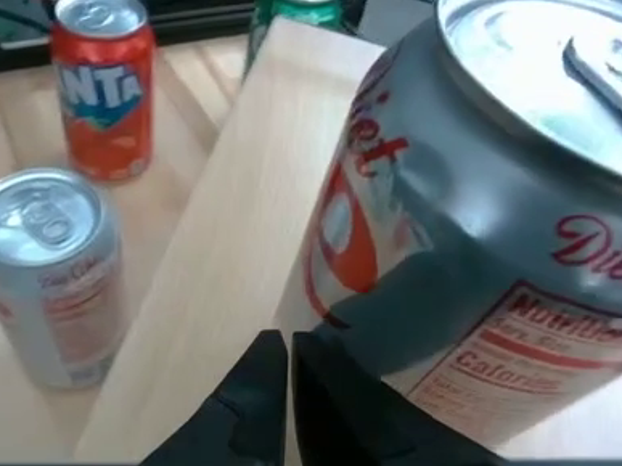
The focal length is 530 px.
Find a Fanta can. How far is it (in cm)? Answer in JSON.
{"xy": [103, 42], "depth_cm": 30.9}
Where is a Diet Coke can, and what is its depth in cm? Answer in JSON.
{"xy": [44, 243], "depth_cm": 21.6}
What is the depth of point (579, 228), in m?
0.072
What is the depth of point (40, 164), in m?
0.402
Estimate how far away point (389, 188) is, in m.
0.084
